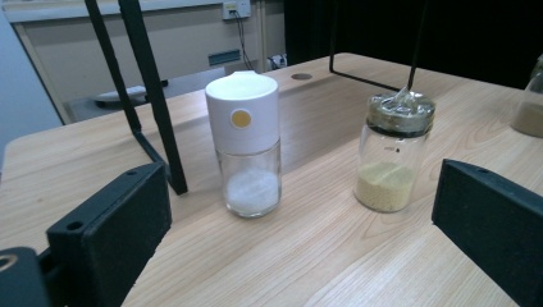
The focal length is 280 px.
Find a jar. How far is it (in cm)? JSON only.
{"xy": [396, 128], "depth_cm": 24.3}
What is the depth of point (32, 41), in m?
1.24
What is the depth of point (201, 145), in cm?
44.7
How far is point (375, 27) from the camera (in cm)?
133.1
